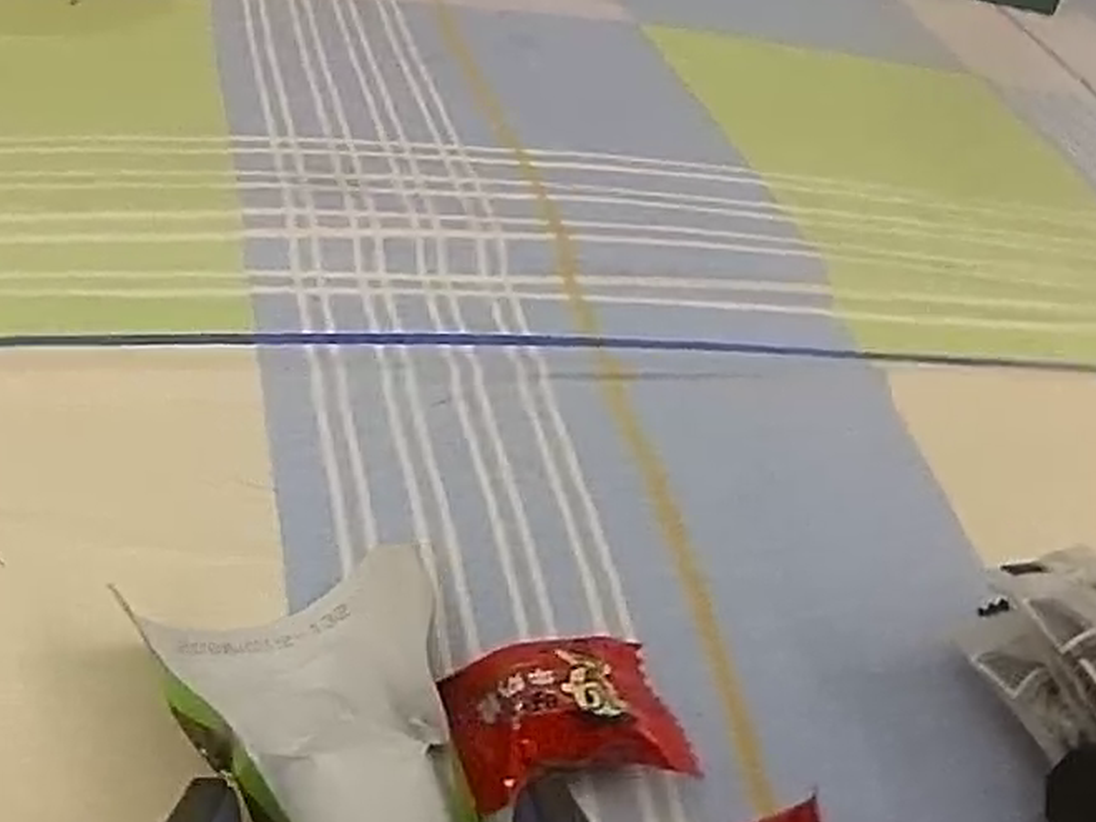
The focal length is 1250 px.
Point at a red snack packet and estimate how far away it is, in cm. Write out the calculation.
Position in the image: (538, 703)
Edge pixels: (552, 639), (577, 768)
Apparent size = √((577 - 552)² + (768 - 639)²) = 131 px
True size ≈ 2.1 cm
Depth = focal length × true size / apparent size = 1250 × 2.1 / 131 = 20.0 cm
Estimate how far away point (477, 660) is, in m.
0.19
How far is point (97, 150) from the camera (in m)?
0.30
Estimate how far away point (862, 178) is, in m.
0.35
